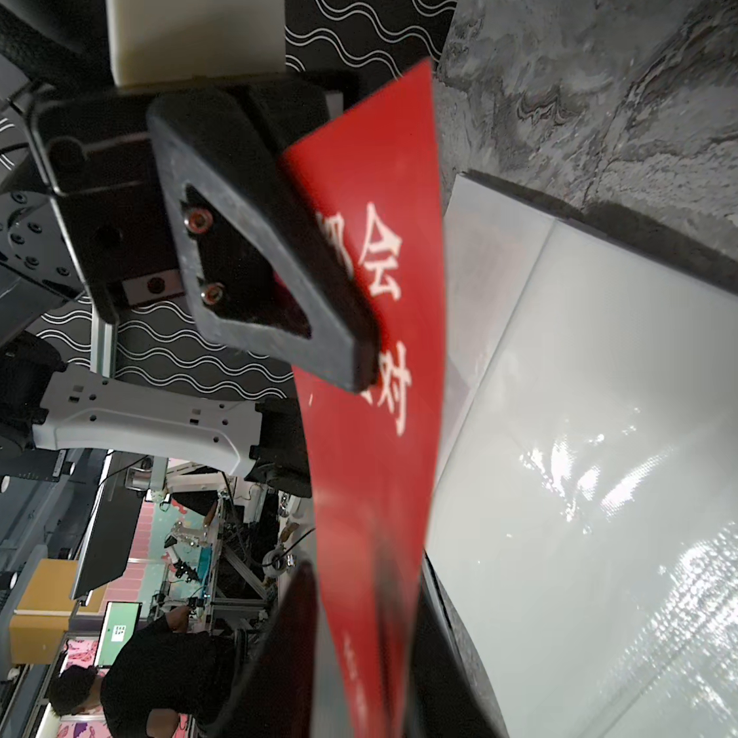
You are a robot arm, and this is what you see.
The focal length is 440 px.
tool tip to the red card - 0.08 m.
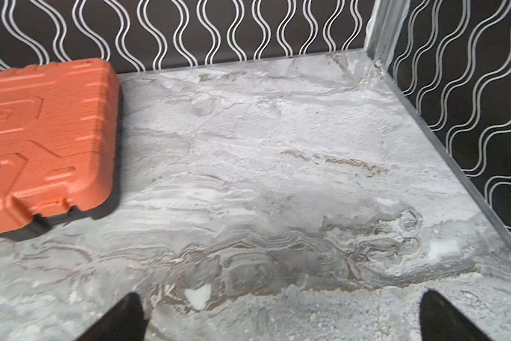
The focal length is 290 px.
tool tip to the orange tool case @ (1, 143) - 0.31 m.
